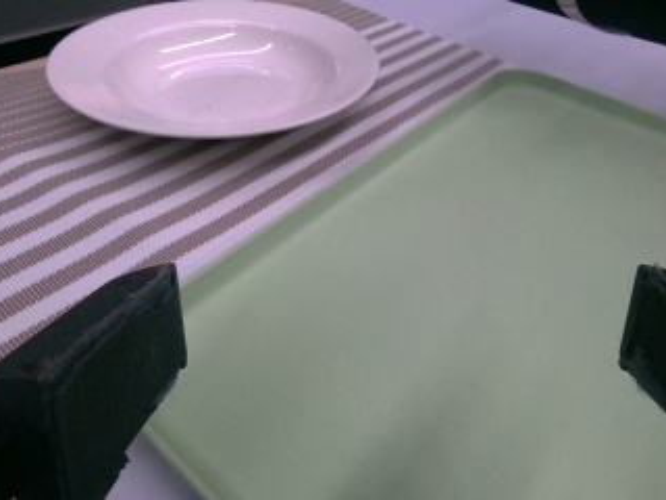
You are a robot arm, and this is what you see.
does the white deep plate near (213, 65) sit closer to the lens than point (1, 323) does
no

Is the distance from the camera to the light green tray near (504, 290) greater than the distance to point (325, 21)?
no

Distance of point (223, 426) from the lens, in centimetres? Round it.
16 centimetres

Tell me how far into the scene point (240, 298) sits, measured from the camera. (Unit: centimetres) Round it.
20 centimetres

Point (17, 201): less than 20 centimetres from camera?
no

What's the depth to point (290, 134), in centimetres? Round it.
31 centimetres

